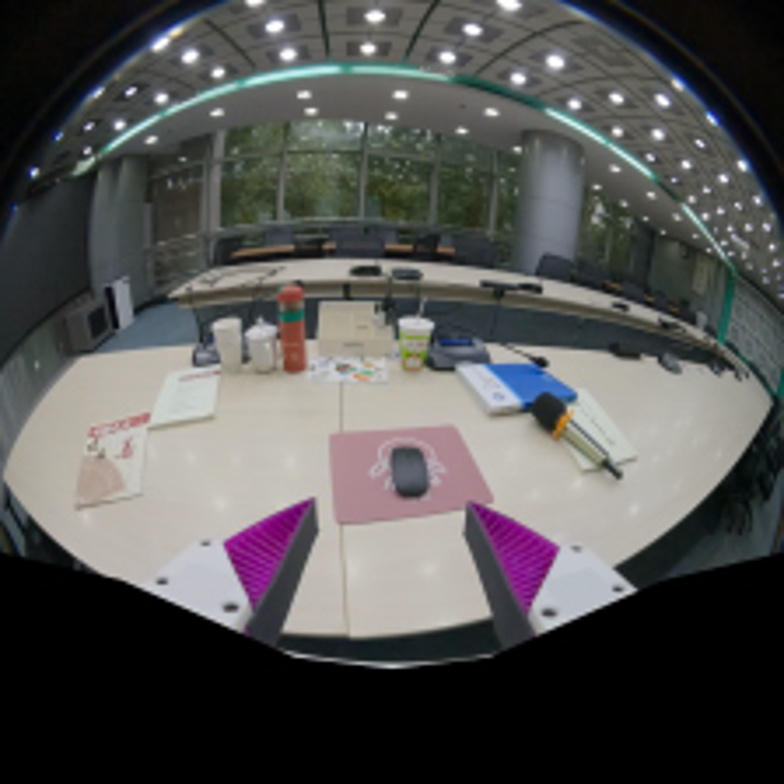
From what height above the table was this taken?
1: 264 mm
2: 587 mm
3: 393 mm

3

